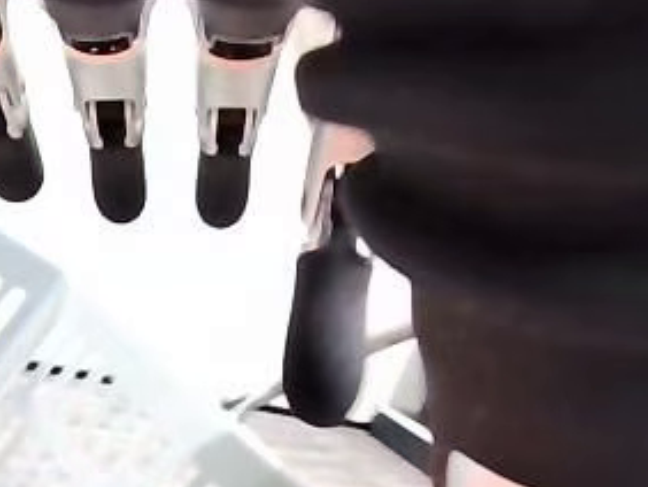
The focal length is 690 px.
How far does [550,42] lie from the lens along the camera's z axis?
0.067 meters

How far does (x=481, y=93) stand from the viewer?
6.9cm

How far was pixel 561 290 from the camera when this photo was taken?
7.4 cm

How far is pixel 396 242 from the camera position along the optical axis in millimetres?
82

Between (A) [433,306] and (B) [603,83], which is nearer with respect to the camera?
(B) [603,83]

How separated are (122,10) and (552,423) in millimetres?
102

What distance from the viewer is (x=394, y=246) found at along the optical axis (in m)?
0.082

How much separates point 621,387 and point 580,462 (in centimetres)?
1.3

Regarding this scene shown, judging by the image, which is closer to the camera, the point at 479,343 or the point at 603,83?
the point at 603,83

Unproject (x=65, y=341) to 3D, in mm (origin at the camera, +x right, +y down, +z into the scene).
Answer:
(-113, 41, 290)

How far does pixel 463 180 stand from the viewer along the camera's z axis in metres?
0.077

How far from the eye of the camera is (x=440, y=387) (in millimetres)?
96

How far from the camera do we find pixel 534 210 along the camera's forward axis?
0.074 m

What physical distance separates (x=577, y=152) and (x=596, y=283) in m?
0.014

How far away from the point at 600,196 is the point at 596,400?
25 millimetres

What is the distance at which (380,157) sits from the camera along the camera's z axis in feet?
0.280

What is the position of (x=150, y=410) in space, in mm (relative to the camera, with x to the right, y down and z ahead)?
(-66, 63, 258)

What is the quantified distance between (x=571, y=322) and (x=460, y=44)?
0.029 m

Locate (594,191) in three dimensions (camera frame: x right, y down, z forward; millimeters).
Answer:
(24, -4, 70)

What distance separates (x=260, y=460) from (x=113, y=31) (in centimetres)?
14.4
